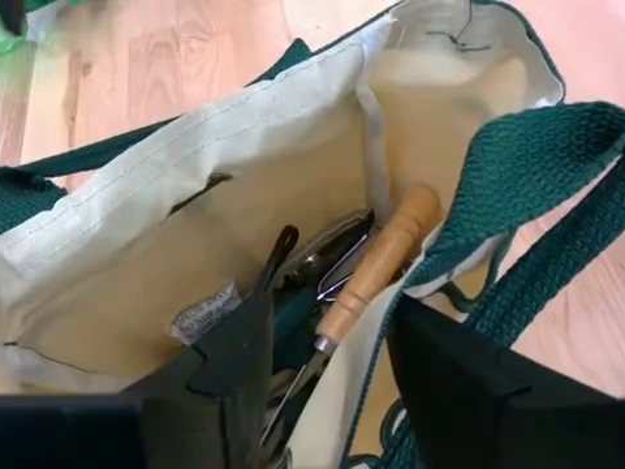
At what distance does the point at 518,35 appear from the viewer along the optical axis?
127 mm

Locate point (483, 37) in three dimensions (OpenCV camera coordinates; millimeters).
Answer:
(52, -60, 132)

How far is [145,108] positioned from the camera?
1.096 feet

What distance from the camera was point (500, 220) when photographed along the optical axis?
3.62 inches

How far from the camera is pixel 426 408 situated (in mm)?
83

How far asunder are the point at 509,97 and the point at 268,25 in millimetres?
285

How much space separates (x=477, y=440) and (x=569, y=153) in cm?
6.3

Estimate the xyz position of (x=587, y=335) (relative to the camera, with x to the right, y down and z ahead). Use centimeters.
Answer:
(14.2, 5.2, 22.5)

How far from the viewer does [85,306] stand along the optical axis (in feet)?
0.466

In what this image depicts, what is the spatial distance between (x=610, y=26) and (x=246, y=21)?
27.7 centimetres

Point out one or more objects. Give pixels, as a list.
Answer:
- small white tag (205, 317)

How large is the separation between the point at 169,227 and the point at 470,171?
10.3 cm

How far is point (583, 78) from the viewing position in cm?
29.7

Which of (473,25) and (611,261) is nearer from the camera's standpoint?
(473,25)

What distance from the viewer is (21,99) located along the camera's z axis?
0.357m

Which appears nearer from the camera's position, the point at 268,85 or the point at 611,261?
the point at 268,85

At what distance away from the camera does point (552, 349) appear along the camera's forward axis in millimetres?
223

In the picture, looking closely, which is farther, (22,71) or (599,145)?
(22,71)
